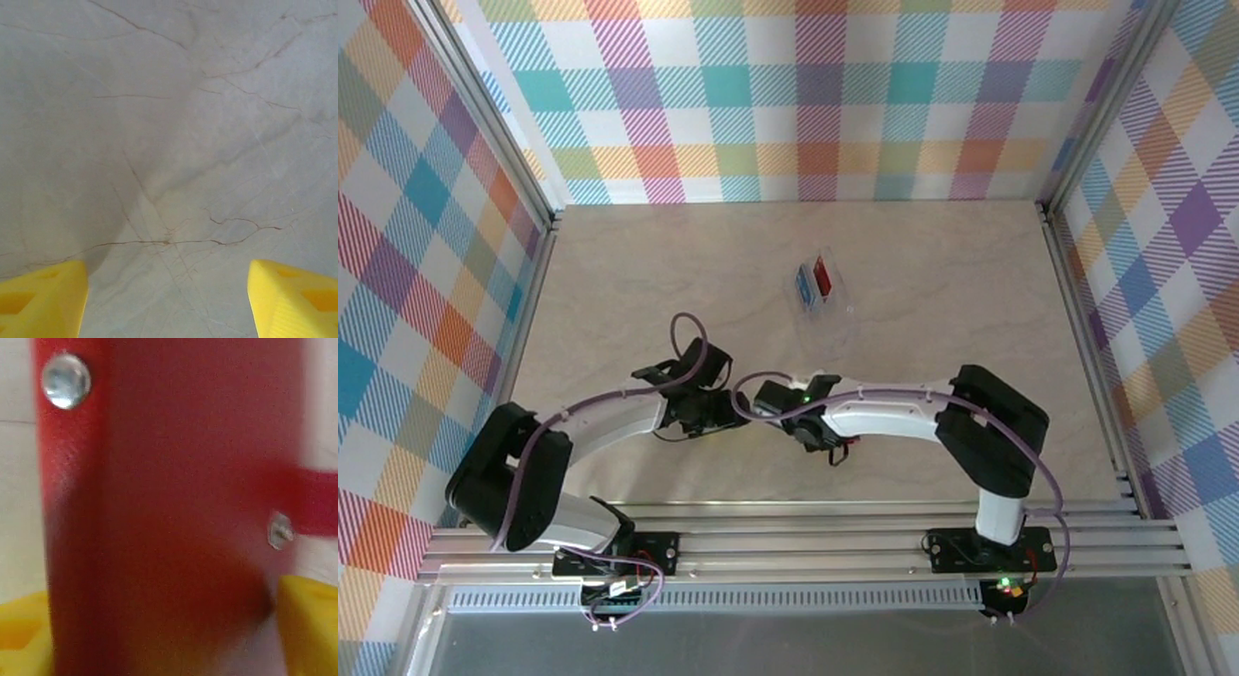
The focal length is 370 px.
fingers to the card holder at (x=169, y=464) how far 1.8 inches
